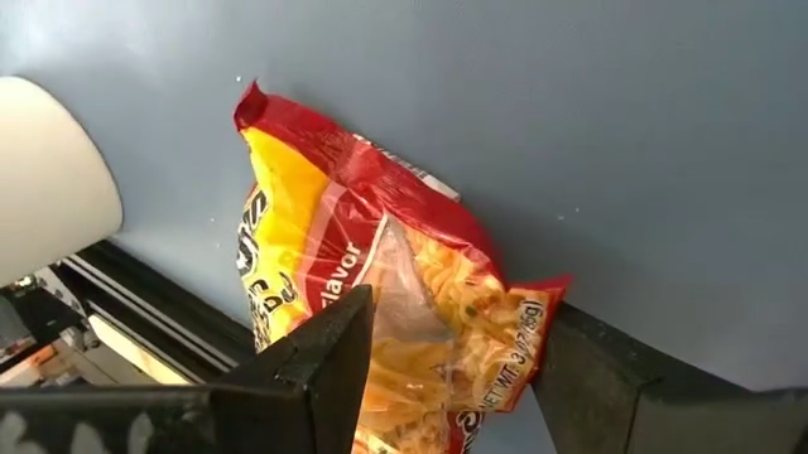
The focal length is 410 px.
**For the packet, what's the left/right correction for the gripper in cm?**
2.5 cm left.

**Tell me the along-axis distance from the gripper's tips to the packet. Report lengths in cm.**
1.4 cm.

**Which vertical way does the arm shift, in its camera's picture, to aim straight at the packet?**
Up.

